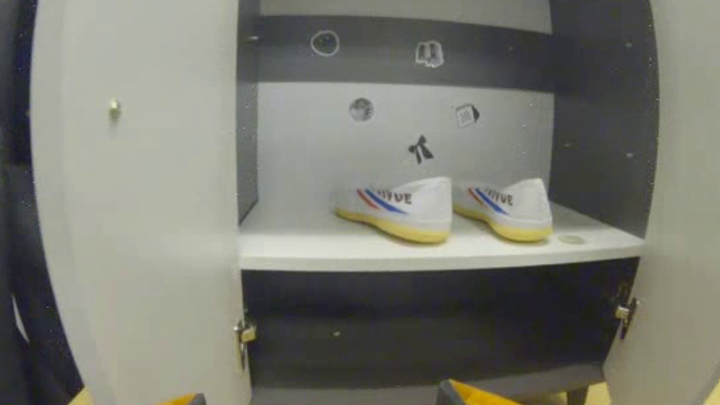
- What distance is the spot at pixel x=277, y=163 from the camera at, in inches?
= 27.6
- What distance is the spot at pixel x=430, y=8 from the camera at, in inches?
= 25.7
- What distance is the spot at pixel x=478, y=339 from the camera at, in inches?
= 24.4
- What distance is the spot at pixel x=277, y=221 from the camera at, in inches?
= 22.1
